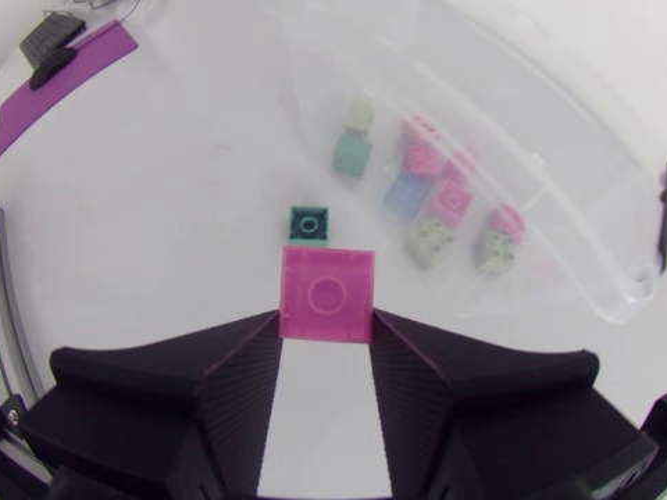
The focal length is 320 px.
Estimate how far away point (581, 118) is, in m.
0.181
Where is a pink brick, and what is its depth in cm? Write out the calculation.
Location: (328, 272)
Opposite edges: (282, 292), (372, 297)
Apparent size = sqrt((372 - 282)^2 + (297 - 292)^2) = 90 px
Real size: about 2.7 cm
Depth = focal length * real size / apparent size = 320 * 2.7 / 90 = 9.6 cm
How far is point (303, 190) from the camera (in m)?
0.292
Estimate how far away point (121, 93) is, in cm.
35.3
